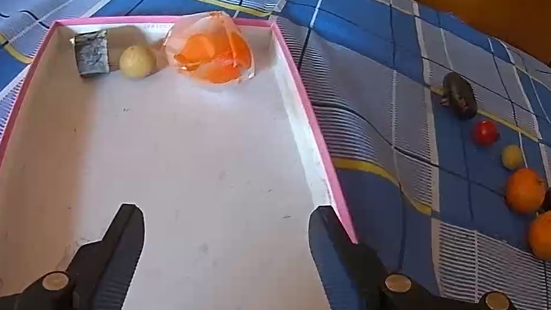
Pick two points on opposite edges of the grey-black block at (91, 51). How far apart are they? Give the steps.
Actual size ≈ 3.3 cm
Edges: (89, 32), (95, 76)
Size in the image = √((95 − 89)² + (76 − 32)²) = 44 px
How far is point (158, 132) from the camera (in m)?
0.234
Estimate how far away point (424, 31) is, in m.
0.400
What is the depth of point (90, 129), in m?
0.228
